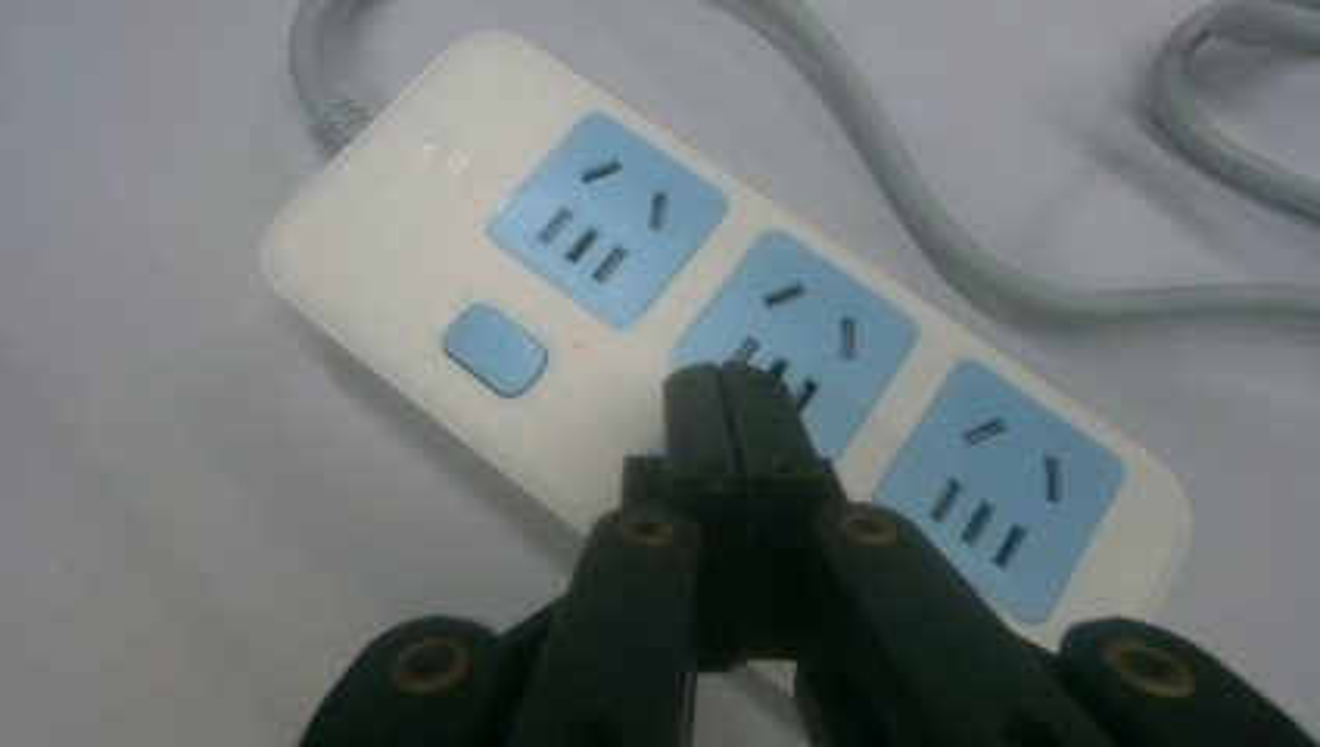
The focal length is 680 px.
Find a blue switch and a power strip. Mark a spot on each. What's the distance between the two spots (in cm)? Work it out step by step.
Blue switch: pixel (496, 353), depth ~ 12.0 cm
Power strip: pixel (375, 188), depth ~ 12.8 cm
Difference in the image plane ~ 4.1 cm
Depth difference = 12.8 - 12.0 = 0.8 cm
Distance = sqrt(difference in the image plane**2 + depth difference**2) = sqrt(4.1**2 + 0.8**2) = 4.2 cm
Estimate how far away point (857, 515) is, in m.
0.073
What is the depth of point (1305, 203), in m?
0.164
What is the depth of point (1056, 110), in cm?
17.2
